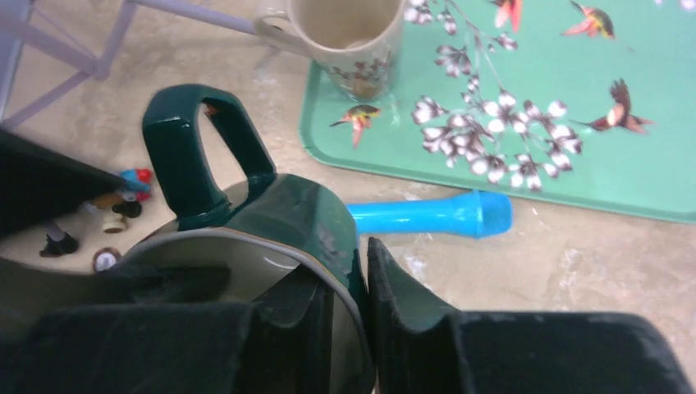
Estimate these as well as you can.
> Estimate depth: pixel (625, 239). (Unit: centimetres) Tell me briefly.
It's 36.3 centimetres away.
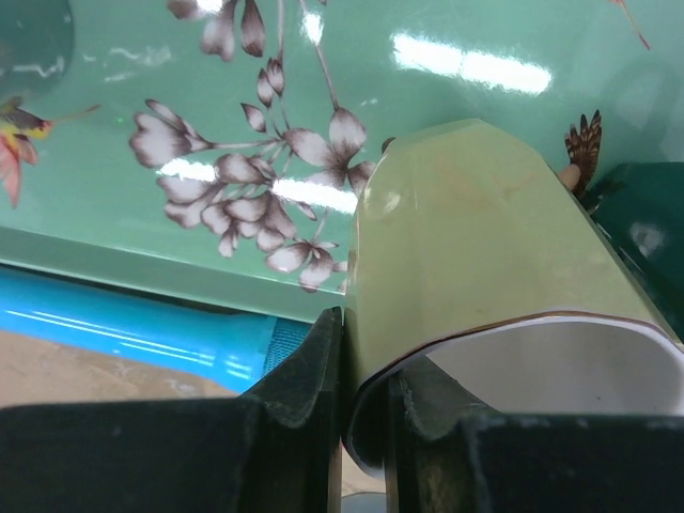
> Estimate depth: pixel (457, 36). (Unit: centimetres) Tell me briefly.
It's 19.5 centimetres away.
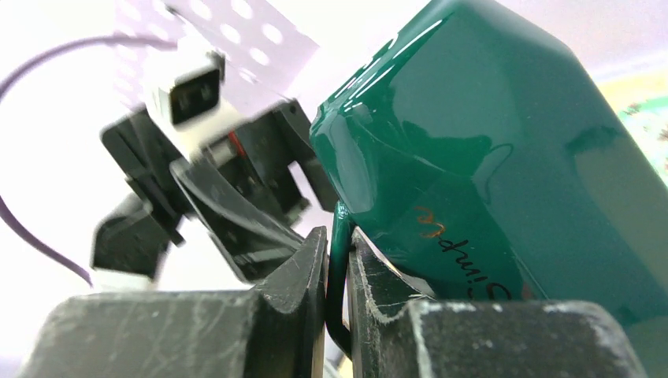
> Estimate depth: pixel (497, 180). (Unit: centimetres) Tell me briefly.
It's 8.1 centimetres away.
